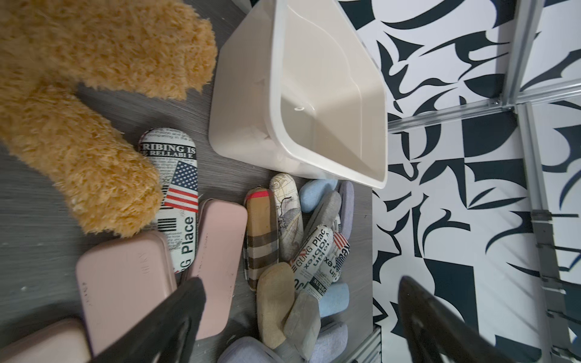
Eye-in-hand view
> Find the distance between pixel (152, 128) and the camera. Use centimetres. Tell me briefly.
Pixel (152, 128) lies at roughly 25.6 cm from the camera.
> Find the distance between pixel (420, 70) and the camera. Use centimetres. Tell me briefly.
Pixel (420, 70) lies at roughly 57.6 cm from the camera.
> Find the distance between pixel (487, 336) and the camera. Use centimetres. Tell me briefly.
Pixel (487, 336) lies at roughly 60.5 cm from the camera.
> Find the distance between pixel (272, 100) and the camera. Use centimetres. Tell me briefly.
Pixel (272, 100) lies at roughly 17.9 cm from the camera.
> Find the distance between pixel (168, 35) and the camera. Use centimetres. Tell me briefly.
Pixel (168, 35) lies at roughly 14.7 cm from the camera.
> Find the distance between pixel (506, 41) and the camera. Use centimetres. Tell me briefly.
Pixel (506, 41) lies at roughly 46.8 cm from the camera.
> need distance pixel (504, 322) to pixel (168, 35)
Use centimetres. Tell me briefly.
The distance of pixel (504, 322) from pixel (168, 35) is about 96.4 cm.
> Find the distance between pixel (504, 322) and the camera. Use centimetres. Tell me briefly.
The camera depth at pixel (504, 322) is 58.7 cm.
